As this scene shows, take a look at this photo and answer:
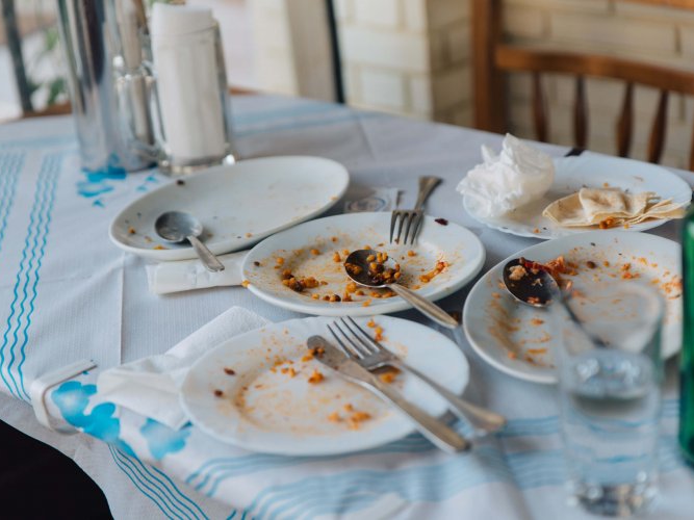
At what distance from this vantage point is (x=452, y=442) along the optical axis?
0.61 metres

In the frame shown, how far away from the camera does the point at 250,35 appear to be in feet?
14.3

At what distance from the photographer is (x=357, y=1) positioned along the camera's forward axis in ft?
7.10

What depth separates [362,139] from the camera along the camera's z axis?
1330 mm

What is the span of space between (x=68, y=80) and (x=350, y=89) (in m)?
1.14

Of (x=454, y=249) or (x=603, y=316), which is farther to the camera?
(x=454, y=249)

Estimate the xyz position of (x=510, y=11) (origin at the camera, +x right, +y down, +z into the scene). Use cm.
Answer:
(39, -59, 208)

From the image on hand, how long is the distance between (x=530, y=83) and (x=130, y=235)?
137cm

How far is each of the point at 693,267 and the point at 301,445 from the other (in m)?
0.29

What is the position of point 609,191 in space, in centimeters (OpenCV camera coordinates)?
(29, -8, 98)

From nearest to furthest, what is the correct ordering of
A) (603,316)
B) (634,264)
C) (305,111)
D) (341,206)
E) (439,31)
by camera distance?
(603,316), (634,264), (341,206), (305,111), (439,31)

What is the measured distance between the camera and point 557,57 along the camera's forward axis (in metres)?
1.53

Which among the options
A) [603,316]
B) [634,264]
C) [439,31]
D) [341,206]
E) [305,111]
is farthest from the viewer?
[439,31]

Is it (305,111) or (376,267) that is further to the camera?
(305,111)

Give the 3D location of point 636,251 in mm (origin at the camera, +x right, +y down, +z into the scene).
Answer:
(283, -9, 867)

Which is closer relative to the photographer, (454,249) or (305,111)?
(454,249)

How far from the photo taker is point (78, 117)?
1.28 metres

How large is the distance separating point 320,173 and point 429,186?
16cm

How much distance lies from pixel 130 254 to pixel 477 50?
87 centimetres

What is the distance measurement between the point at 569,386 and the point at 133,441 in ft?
1.15

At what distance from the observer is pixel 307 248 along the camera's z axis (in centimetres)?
98

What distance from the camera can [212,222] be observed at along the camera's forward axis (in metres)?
1.10

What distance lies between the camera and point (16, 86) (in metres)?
2.29
